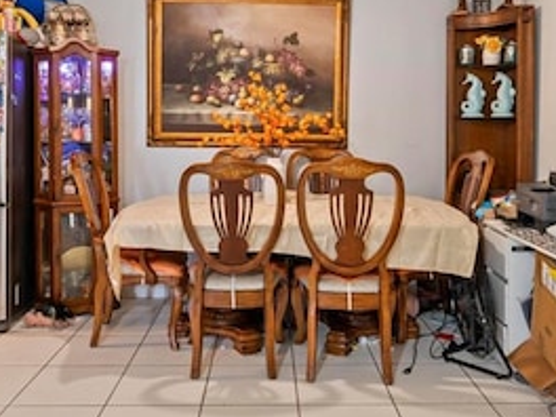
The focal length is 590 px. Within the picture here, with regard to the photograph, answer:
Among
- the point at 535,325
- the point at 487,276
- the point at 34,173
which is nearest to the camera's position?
the point at 535,325

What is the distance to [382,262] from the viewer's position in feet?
9.19

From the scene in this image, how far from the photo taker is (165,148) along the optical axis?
413 cm

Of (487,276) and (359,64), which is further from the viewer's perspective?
(359,64)

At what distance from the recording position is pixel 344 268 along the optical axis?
282cm

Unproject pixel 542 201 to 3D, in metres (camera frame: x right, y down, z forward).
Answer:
(1.25, -0.05, 2.79)

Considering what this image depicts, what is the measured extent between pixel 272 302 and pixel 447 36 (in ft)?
7.73

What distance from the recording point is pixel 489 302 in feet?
10.6

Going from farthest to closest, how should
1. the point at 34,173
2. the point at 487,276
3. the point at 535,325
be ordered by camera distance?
1. the point at 34,173
2. the point at 487,276
3. the point at 535,325

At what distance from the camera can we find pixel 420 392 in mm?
2795

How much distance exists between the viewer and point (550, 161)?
367 centimetres

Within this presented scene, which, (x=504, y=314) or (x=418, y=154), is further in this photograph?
(x=418, y=154)

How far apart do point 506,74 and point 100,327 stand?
9.93ft

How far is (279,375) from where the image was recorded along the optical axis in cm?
296

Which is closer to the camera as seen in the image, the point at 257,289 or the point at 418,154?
the point at 257,289

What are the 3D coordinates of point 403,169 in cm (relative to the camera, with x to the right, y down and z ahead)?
(90, -30, 423)

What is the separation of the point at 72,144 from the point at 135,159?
0.50 metres

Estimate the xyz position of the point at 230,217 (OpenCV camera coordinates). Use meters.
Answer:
(-0.22, 0.03, 2.77)

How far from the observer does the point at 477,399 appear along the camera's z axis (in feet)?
9.00

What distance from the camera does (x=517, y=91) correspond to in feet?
12.4

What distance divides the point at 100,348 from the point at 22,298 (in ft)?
2.72

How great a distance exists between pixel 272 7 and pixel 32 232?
7.27ft

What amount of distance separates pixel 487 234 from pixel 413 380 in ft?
2.77
